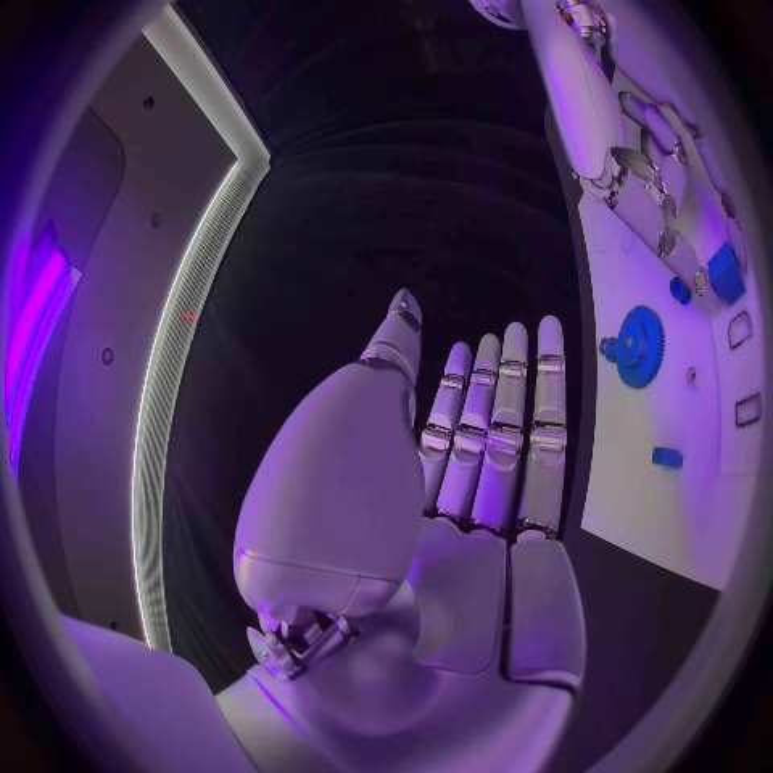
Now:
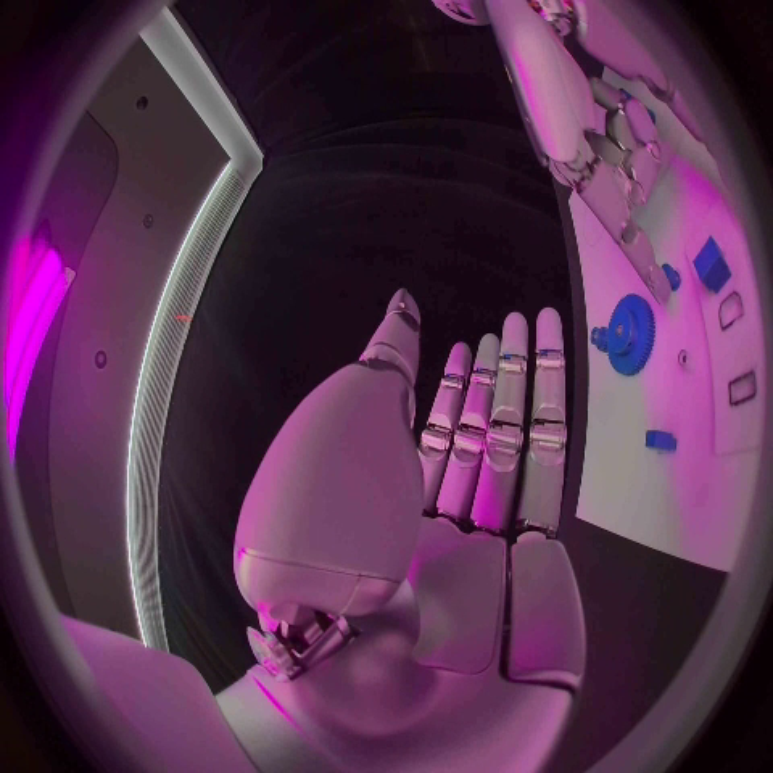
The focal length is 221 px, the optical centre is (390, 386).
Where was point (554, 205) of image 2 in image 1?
[563, 208]
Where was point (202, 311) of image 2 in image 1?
[208, 310]
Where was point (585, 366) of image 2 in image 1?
[594, 377]
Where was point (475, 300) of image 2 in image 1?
[482, 304]
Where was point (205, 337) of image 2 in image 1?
[211, 336]
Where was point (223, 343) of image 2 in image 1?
[228, 343]
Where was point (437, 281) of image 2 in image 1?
[443, 283]
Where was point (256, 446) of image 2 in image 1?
[261, 446]
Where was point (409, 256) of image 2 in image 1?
[416, 259]
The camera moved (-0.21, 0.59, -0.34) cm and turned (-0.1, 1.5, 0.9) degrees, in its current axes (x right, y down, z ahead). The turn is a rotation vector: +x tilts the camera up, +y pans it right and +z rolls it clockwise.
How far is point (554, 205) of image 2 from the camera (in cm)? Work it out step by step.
In image 1: (563, 208)
Lens distortion: too large to triangulate
Estimated depth ≈ 52.2 cm
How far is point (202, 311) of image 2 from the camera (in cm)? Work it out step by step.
In image 1: (208, 310)
Lens distortion: too large to triangulate
Estimated depth ≈ 84.6 cm
